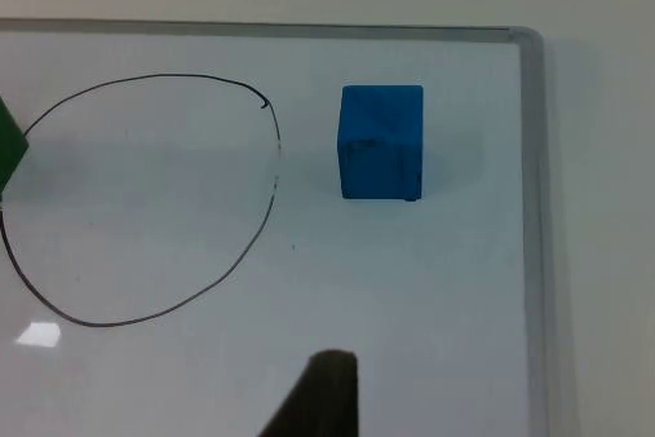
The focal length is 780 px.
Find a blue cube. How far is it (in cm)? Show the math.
Pixel: (383, 118)
Edges: (378, 197), (381, 85)
Span in pixels = √((381 - 378)² + (197 - 85)²) = 112 px
Physical span ≈ 6.8 cm
Depth = focal length · physical span / span in pixels = 780 · 6.8 / 112 = 47.4 cm
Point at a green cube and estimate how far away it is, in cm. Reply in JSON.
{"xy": [3, 144], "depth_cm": 50.0}
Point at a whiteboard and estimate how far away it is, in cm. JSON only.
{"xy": [141, 189], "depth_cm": 49.9}
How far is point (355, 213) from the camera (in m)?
0.479
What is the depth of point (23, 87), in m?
0.567
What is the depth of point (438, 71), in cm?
56.1
